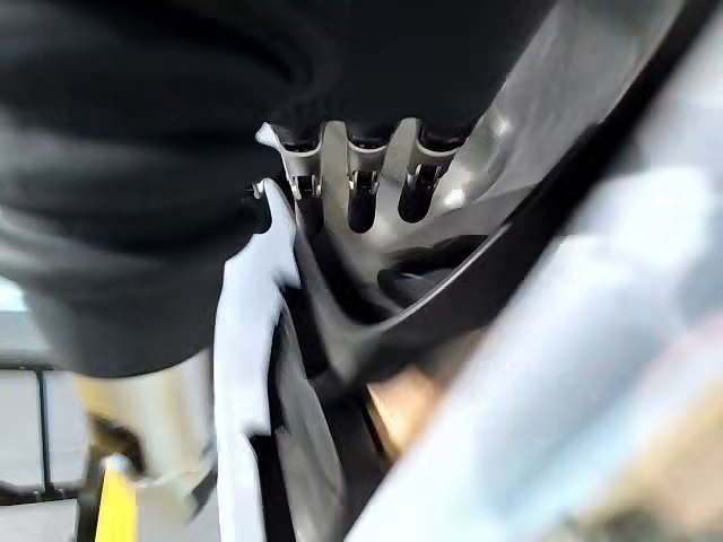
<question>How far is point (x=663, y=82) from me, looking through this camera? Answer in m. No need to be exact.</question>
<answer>0.09</answer>
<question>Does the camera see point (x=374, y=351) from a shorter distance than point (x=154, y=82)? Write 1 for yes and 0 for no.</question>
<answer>0</answer>
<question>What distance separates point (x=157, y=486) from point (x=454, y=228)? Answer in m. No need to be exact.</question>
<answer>0.18</answer>
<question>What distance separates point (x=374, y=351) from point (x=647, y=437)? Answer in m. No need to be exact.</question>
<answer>0.13</answer>
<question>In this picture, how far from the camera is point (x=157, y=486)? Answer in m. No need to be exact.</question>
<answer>0.15</answer>
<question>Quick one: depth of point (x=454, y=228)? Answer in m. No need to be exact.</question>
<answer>0.19</answer>
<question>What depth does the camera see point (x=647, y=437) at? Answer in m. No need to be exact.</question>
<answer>0.09</answer>
